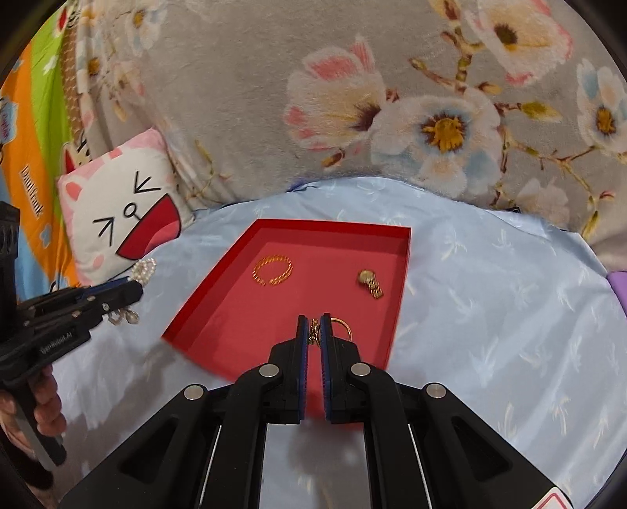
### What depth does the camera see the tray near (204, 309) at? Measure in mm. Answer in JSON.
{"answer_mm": 298}

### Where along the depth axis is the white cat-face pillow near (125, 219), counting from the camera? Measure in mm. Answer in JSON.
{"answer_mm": 424}

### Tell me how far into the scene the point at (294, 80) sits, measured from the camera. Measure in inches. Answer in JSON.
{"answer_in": 11.5}

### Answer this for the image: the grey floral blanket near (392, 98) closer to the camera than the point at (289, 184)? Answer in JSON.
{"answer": true}

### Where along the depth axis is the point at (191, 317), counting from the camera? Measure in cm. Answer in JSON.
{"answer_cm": 27.8}

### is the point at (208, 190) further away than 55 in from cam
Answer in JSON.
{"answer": false}

